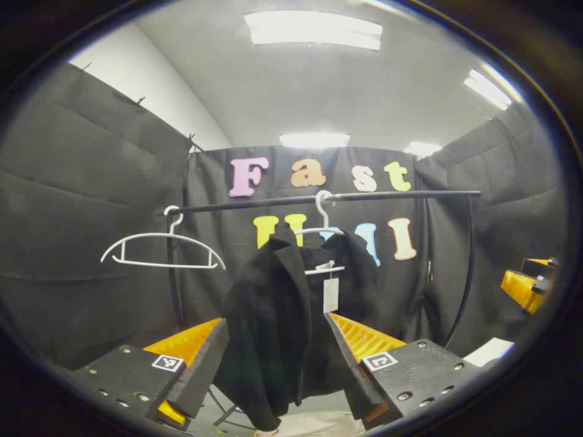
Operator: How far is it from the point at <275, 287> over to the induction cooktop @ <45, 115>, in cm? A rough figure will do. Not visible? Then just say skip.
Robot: skip
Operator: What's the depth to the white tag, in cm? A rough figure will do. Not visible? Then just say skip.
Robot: 43 cm
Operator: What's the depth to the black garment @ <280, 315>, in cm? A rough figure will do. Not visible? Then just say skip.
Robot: 31 cm
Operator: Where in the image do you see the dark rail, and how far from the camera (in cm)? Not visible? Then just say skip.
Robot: <334, 197>, 46 cm
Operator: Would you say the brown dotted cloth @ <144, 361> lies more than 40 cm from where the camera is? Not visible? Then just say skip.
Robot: skip
